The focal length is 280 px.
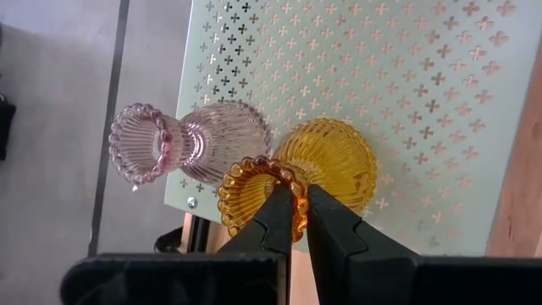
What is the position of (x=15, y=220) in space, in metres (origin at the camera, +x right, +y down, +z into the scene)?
(-2.126, 0.539, 2.246)

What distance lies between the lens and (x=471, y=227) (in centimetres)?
15.1

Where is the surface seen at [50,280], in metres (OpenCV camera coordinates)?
(-1.694, 0.953, 2.066)

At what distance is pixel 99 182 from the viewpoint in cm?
184.7

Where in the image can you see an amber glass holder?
[326,161]

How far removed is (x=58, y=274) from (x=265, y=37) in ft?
8.59

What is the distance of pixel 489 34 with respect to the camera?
0.15 meters

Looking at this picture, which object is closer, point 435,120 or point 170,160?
point 170,160

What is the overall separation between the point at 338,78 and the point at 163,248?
353 mm

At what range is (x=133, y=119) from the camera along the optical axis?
13.0 cm

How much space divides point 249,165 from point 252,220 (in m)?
0.04

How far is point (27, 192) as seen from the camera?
2.19 metres

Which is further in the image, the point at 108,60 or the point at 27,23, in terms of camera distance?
the point at 27,23

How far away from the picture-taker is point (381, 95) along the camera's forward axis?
0.17 meters

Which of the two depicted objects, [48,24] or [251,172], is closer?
[251,172]

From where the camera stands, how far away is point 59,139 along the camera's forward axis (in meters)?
2.02

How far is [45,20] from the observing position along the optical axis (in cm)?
207.3

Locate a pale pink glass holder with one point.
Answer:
(190, 145)

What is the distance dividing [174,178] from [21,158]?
9.162 feet
